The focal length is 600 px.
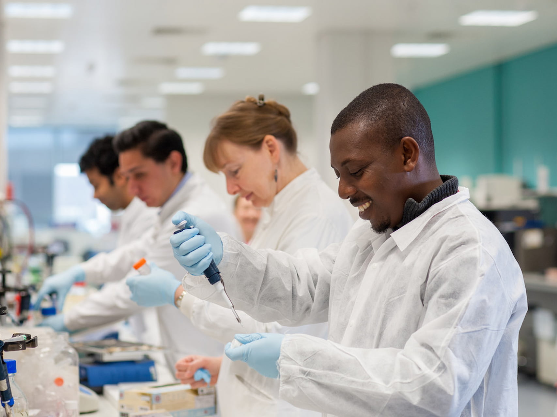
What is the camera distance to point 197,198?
2351mm

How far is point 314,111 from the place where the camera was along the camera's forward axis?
10179 mm

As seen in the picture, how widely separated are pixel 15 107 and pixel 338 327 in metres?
10.7

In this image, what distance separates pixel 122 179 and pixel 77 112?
29.7ft

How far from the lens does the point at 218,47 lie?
681 centimetres

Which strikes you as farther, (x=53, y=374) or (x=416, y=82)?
(x=416, y=82)

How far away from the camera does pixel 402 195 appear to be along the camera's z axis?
1141 millimetres

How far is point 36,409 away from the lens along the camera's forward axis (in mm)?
1461

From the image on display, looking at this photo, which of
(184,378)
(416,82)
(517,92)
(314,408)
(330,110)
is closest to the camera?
(314,408)

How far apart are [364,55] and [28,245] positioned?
4086mm

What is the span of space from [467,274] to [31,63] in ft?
24.5

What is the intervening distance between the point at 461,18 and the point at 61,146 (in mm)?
10404

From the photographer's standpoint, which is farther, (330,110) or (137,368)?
(330,110)

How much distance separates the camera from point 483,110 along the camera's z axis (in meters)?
7.88

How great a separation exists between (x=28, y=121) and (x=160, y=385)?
39.4 feet

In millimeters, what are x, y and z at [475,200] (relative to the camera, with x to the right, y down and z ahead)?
(2289, -93, 7005)

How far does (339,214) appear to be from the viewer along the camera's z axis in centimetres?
172

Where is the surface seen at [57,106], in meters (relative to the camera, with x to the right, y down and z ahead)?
(-3.98, -1.84, 10.72)

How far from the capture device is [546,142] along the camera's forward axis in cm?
690

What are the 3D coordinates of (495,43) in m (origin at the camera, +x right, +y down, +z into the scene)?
(2.45, -1.87, 6.81)

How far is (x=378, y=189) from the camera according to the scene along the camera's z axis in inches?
44.4

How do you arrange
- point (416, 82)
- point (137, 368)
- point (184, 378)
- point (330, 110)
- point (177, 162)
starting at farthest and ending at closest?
point (416, 82) > point (330, 110) > point (177, 162) > point (137, 368) > point (184, 378)

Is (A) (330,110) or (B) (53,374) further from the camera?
(A) (330,110)
